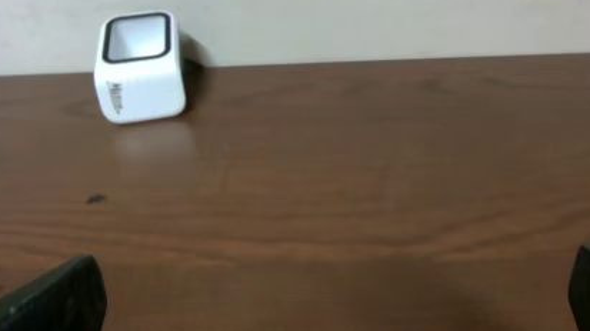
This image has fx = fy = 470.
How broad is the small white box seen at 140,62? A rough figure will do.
About 9 centimeters.
